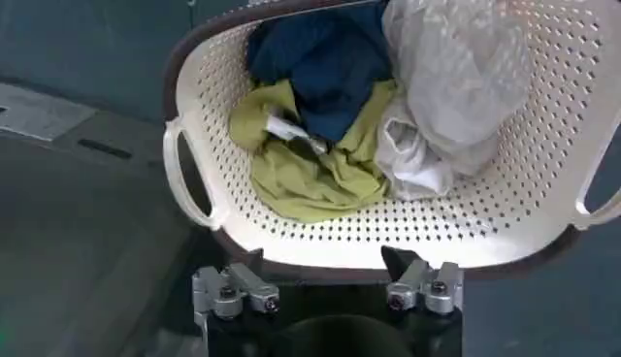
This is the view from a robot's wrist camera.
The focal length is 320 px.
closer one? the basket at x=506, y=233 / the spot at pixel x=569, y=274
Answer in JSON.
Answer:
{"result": "basket at x=506, y=233"}
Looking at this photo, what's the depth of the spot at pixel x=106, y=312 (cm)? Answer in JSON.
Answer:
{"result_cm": 32.7}
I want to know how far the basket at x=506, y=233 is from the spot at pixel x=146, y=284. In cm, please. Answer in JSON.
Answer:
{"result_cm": 41.9}
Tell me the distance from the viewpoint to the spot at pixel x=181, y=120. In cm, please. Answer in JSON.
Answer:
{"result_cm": 28.3}
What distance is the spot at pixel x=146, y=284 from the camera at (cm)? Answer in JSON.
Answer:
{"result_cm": 35.2}
